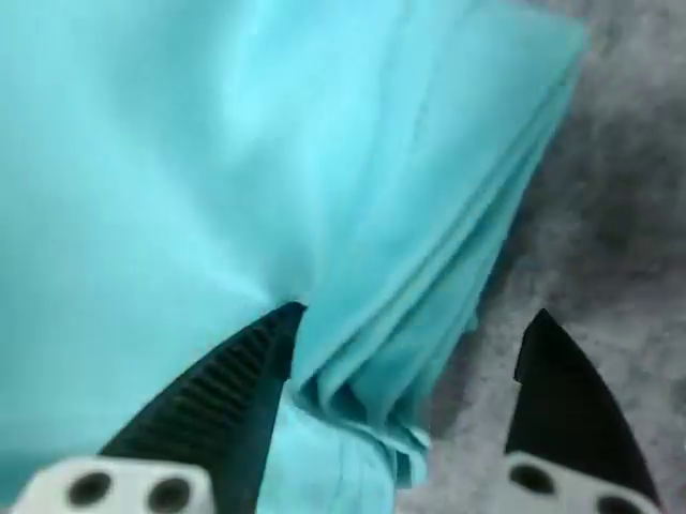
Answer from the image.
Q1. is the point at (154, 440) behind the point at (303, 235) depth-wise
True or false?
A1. false

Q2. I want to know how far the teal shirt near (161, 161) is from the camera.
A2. 4.0 inches

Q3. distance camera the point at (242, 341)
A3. 4.3 inches

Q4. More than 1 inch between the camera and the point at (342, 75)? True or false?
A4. true

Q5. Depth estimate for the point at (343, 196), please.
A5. 4.0 inches

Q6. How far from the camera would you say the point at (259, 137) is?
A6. 3.8 inches

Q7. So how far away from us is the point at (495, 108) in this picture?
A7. 3.3 inches

